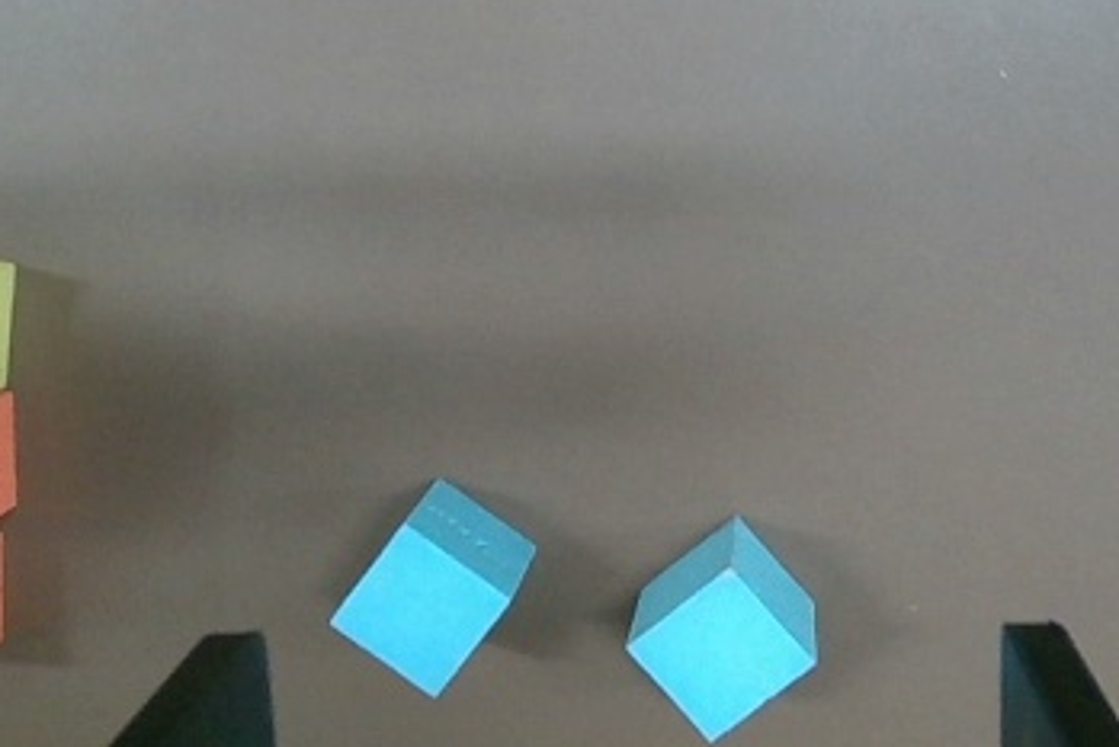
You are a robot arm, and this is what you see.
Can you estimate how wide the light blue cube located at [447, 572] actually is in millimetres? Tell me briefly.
Somewhere near 78 millimetres.

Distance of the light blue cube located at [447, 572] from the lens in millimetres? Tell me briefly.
Estimated at 546 millimetres.

